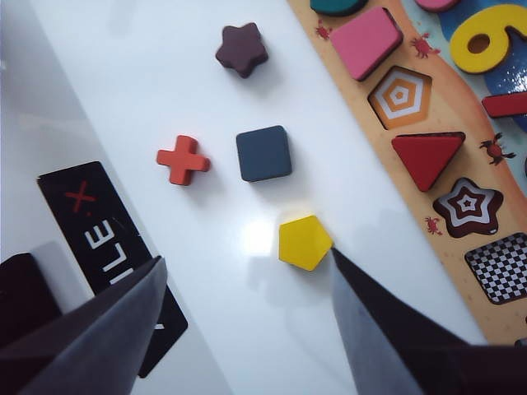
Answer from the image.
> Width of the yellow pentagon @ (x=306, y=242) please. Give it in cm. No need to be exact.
Around 3cm, I'd say.
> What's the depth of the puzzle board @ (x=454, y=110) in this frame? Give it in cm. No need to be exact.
That's 21cm.
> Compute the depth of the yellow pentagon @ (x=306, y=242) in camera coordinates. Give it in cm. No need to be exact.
Estimated at 23cm.
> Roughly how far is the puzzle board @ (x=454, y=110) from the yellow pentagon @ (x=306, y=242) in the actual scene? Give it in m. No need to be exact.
About 0.11m.
